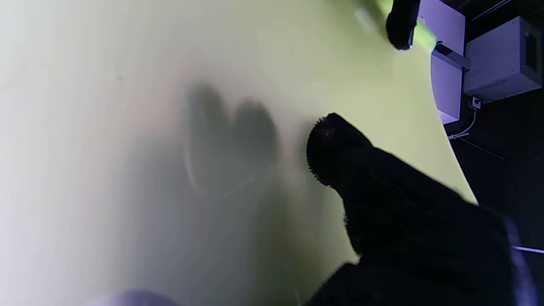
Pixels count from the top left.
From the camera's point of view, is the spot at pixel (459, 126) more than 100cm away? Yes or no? yes
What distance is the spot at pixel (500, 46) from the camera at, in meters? 1.923m
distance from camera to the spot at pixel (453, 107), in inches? 81.8in
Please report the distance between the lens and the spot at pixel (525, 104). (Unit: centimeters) 228.0cm
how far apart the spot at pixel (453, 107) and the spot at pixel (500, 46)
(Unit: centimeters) 59.0cm
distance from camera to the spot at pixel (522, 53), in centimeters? 179.4cm
